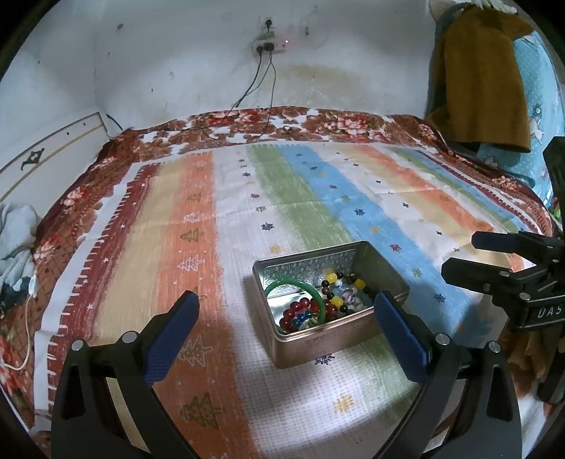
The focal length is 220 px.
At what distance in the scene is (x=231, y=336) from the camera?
21.1cm

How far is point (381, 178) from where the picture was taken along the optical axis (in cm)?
57.1

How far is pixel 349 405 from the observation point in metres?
0.156

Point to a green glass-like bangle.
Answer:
(320, 300)

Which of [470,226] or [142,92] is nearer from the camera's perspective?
[470,226]

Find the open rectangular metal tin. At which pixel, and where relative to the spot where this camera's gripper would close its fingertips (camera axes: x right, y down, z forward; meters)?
[318, 348], offset (0.030, 0.070, 0.047)

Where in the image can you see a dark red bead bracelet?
(297, 311)

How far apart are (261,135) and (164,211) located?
0.604 meters

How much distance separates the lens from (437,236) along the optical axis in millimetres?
369

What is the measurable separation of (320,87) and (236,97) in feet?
1.553

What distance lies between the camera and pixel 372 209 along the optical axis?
0.437 meters

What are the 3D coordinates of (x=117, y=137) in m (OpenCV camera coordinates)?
(-0.848, -0.484, 0.763)

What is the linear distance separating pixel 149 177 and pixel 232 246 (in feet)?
1.417

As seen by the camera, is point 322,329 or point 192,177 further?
point 192,177

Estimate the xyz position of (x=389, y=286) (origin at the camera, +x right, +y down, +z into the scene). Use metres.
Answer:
(0.115, 0.059, 0.217)

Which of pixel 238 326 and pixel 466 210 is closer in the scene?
pixel 238 326

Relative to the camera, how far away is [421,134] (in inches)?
40.78

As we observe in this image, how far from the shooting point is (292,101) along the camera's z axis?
1.040 meters

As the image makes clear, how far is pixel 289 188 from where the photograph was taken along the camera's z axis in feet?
1.626

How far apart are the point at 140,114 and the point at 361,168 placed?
114.8 centimetres
